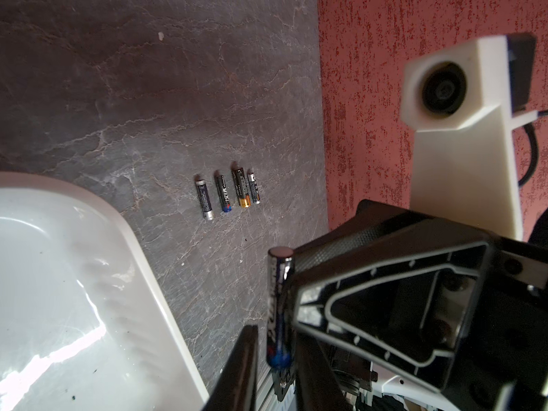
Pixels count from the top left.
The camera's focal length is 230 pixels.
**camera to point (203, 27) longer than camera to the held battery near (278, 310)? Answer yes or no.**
Yes

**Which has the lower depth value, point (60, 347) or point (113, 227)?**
It looks like point (113, 227) is nearer.

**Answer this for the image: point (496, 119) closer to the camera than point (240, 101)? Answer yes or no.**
Yes

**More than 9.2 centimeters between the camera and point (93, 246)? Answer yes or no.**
Yes

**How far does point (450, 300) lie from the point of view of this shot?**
Approximately 9.3 centimeters.

